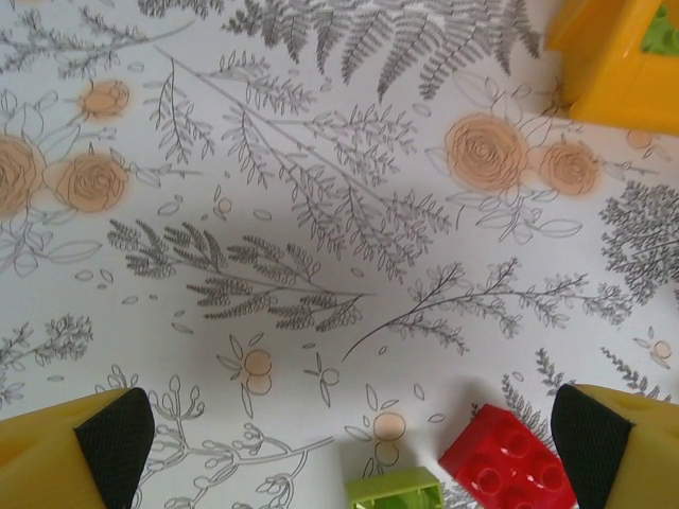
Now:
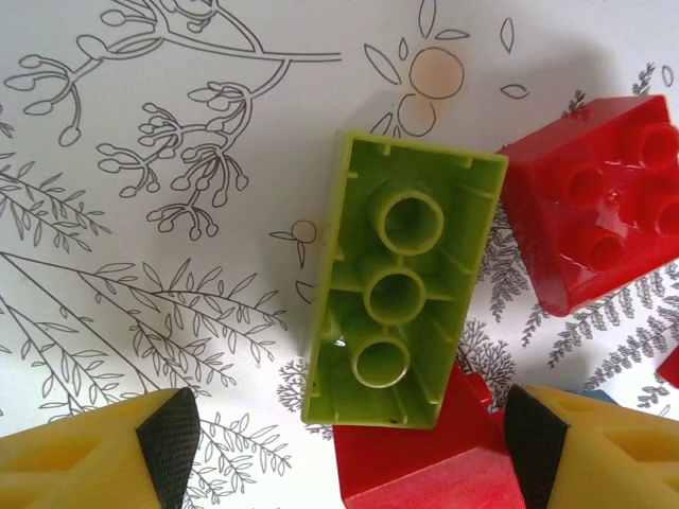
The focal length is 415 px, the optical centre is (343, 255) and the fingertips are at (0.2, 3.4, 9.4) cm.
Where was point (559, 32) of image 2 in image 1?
[446, 379]
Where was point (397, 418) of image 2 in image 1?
out of view
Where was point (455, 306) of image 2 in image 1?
out of view
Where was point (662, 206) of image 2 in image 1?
[542, 470]
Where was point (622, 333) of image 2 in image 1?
out of view
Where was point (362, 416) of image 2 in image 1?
out of view
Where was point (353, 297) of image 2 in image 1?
out of view
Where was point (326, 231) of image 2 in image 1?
out of view
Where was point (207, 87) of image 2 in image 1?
[265, 482]
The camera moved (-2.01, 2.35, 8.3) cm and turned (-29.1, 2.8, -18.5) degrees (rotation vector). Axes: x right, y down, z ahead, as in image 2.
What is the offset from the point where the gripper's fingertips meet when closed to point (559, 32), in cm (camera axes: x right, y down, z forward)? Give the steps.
Match in image 1: (446, 379)
Lens distortion: small
Corrected for the turn = (446, 379) rotated by (29.1, -2.8, 18.5) degrees = (412, 189)
Parallax in y = 189 − 32 = 157 px
Pixels from centre = 189 − 255 = -66 px
Depth = (focal length × move down − pixels from centre × move ahead) / parallax = (415 × 2.35 − (-66) × 8.3) / 157 = (975.25 − (-547.8)) / 157 = 1523.05 / 157 = 9.7 cm
Right of the camera = (x − centre x) × depth / focal length = (559 − 343) × 9.7 / 415 = 5.0 cm
Down from the camera = (y − centre y) × depth / focal length = (32 − 255) × 9.7 / 415 = -5.2 cm
Offset = (right, down, depth) − fingertips = (5.0, -5.2, 9.7) − (0.2, 3.4, 9.4) = (4.8, -8.6, 0.3) cm
Between the fingers? no
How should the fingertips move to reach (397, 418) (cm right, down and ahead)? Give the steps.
Match in image 1: out of view, so can't triangulate
Depth by eye ≈ 9.5 cm
Right of the camera = (x − centre x) × depth / focal length = (397 − 343) × 9.5 / 415 = 1.2 cm
Down from the camera = (y − centre y) × depth / focal length = (418 − 255) × 9.5 / 415 = 3.7 cm
Offset = (right, down, depth) − fingertips = (1.2, 3.7, 9.5) − (0.2, 3.4, 9.4) = (1.0, 0.3, 0.1) cm
Between the fingers? yes
